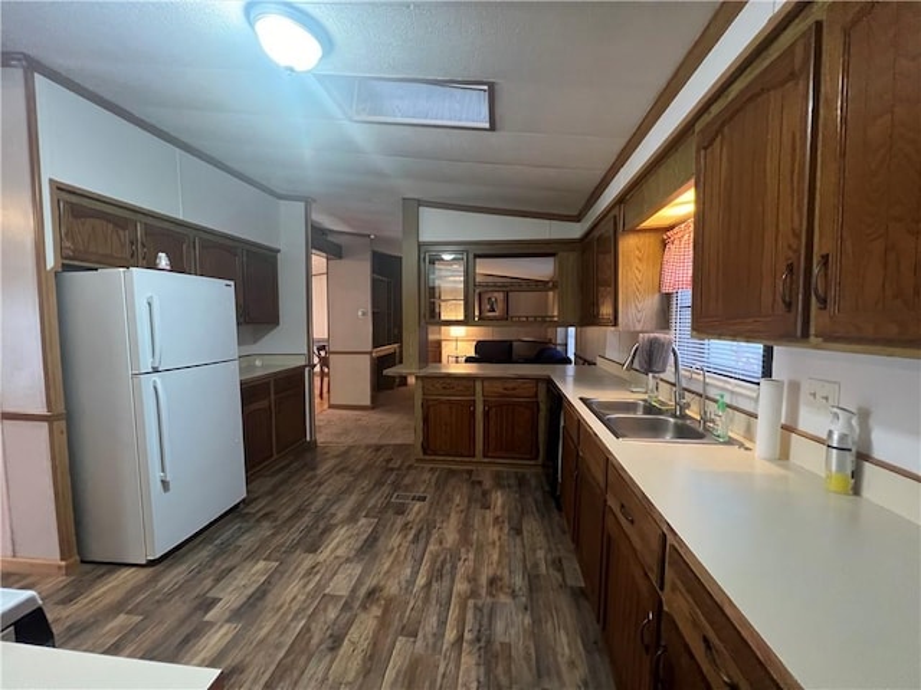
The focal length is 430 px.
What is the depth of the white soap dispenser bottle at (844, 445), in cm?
117.1
